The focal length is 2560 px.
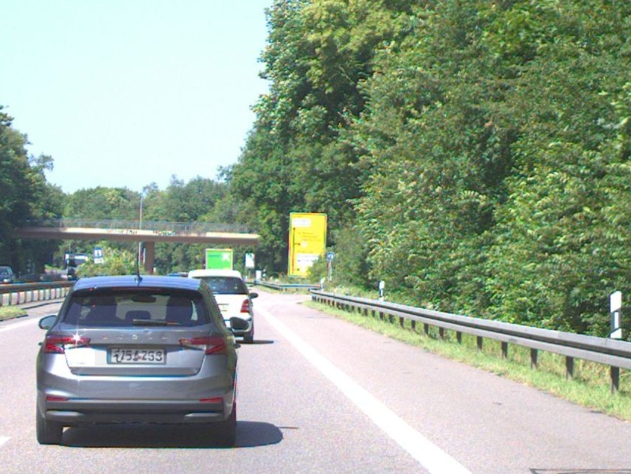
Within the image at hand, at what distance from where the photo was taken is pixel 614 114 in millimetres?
41705

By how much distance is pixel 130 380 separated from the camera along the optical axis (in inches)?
796

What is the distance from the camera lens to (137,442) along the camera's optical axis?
22.5 meters

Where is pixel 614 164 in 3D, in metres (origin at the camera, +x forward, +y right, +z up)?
(40.61, 4.72, 1.13)

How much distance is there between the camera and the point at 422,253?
72.1 meters

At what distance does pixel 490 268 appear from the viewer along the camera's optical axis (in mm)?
57294

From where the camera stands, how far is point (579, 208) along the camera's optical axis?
4238 cm

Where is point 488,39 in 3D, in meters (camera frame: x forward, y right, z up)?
(62.31, 4.19, 4.76)

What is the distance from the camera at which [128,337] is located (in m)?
20.2

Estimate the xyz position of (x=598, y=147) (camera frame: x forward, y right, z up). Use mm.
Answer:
(41078, 4529, 1414)

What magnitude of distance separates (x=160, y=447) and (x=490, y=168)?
3595cm

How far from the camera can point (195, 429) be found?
66.4ft

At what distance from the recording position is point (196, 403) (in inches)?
794
